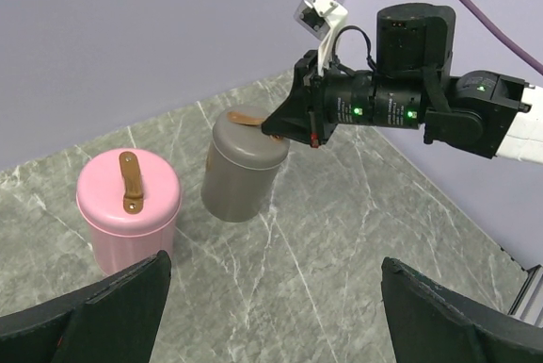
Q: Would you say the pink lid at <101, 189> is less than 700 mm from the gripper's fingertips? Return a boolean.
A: true
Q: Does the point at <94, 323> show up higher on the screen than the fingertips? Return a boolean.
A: false
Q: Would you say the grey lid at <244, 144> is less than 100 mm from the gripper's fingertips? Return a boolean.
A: false
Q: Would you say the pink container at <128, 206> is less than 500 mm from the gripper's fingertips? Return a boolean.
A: true
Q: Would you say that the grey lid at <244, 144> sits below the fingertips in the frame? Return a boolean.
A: false
